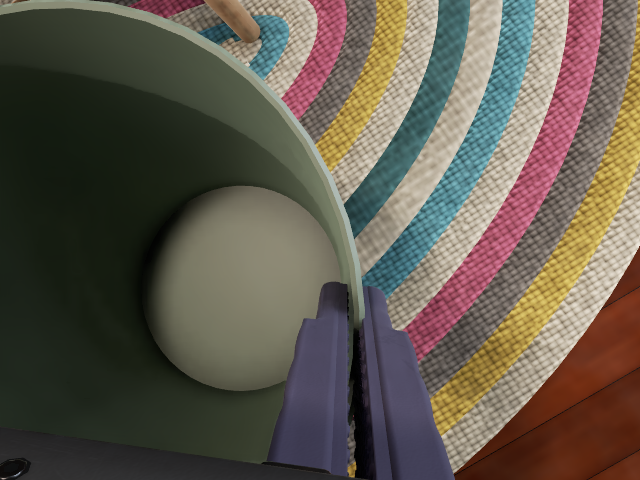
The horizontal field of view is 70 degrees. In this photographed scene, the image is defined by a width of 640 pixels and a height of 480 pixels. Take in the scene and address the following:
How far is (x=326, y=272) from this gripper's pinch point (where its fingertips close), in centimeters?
26.0

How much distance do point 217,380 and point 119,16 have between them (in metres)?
0.37

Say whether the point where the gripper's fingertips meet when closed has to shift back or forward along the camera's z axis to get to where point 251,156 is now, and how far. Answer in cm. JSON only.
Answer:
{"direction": "forward", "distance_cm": 14.6}

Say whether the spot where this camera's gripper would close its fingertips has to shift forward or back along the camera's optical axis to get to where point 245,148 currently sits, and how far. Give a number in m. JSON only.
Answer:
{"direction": "forward", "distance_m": 0.127}

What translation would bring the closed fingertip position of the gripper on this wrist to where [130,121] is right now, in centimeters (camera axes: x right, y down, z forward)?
(-13.8, -10.9, 9.4)

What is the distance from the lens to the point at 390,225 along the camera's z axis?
55.8 centimetres

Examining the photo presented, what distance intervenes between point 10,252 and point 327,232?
9.47 inches

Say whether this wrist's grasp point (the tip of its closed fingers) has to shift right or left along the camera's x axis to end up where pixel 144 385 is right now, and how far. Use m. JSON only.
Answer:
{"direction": "left", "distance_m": 0.172}

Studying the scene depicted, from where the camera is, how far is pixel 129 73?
0.24 metres

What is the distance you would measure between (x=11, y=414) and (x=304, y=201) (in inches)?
10.28

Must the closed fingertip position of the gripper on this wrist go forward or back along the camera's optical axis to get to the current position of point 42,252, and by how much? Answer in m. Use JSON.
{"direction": "forward", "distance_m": 0.137}

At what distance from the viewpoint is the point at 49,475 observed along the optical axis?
66 millimetres

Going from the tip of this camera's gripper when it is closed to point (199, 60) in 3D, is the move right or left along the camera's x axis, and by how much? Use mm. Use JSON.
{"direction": "left", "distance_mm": 66}

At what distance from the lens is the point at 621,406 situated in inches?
20.51

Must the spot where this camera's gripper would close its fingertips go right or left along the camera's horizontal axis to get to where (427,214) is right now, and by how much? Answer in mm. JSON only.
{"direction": "right", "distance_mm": 117}

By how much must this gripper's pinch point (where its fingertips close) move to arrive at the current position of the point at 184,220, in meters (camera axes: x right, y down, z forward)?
(-0.157, -0.052, 0.277)

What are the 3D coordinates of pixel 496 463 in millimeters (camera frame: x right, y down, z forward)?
(206, 260, 531)

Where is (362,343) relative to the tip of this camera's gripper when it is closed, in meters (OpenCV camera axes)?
(0.000, 0.003, -0.056)

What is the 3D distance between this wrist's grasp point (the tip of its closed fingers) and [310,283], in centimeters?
26.2

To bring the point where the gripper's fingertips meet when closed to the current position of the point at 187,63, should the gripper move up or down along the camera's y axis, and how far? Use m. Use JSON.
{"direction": "up", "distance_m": 0.112}
